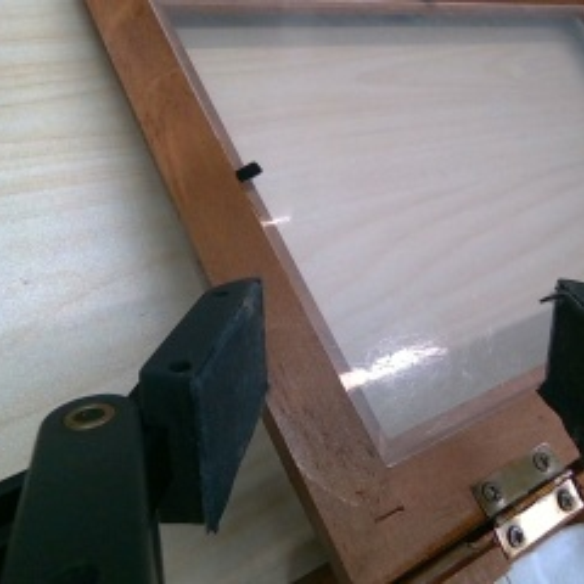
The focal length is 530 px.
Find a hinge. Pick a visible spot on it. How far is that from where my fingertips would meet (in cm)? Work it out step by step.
Where the fingertips would meet: at (409, 327), depth ≈ 11.4 cm
Hinge: at (526, 495), depth ≈ 11.3 cm
Forward = object depth − fingertip depth = 11.3 − 11.4 = -0.1 cm
Right of the fingertips ≈ 2.5 cm
Down from the fingertips ≈ 3.6 cm
Total distance = √(forward² + right² + down²) = √((-0.1)² + 2.5² + 3.6²) = 4.4 cm
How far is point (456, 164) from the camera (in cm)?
21.4
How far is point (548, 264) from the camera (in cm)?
21.5
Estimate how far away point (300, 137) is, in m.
0.186
